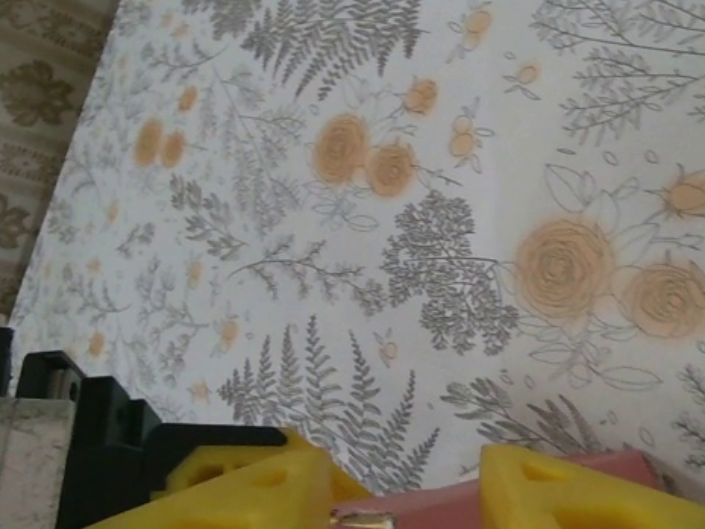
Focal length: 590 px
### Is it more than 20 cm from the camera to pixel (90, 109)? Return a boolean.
True

